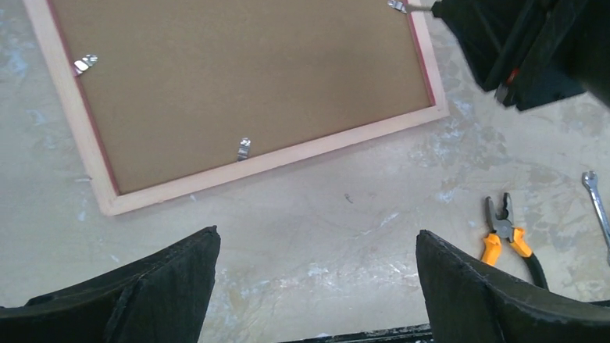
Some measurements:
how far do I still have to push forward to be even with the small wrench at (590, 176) 20.2 cm.
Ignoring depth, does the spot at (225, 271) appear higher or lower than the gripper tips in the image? Lower.
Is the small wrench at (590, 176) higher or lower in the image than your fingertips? Higher.
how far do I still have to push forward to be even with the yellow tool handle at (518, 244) 11.6 cm.
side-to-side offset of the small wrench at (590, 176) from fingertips Right: 33.0 cm.
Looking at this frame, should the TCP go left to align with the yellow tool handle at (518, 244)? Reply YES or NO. NO.
